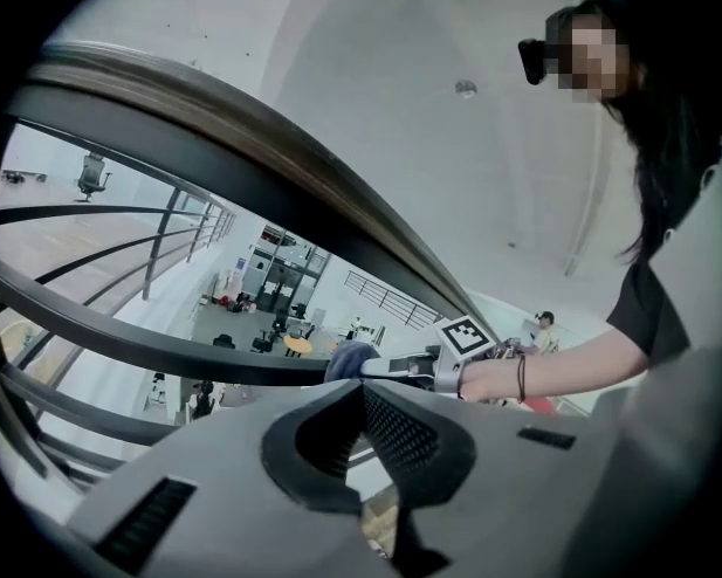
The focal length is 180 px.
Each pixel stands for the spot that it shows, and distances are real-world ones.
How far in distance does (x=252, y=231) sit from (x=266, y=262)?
174.0 centimetres

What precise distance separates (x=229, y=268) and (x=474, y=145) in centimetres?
952.9

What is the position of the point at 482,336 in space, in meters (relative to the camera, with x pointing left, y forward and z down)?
(-0.189, 0.237, 0.073)

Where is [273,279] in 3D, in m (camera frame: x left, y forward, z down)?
(4.628, 8.760, -0.534)

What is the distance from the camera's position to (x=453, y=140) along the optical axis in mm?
2456

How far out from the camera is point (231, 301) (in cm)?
736.3

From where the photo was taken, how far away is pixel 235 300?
24.537 feet

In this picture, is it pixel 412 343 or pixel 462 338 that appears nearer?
pixel 462 338

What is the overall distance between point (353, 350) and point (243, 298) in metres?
9.707

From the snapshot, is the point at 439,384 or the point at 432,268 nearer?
the point at 439,384

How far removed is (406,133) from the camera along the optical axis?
9.059 feet

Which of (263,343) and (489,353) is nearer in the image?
(489,353)

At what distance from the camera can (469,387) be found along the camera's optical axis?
8.17 inches

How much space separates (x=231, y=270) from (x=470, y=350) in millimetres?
9360

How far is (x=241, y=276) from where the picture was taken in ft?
24.619

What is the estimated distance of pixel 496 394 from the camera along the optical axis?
19.2cm

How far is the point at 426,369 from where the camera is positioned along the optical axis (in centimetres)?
24.1

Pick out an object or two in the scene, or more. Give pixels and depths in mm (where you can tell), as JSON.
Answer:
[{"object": "handrail", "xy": [217, 142]}, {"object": "cloth", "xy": [351, 360], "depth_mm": 283}]
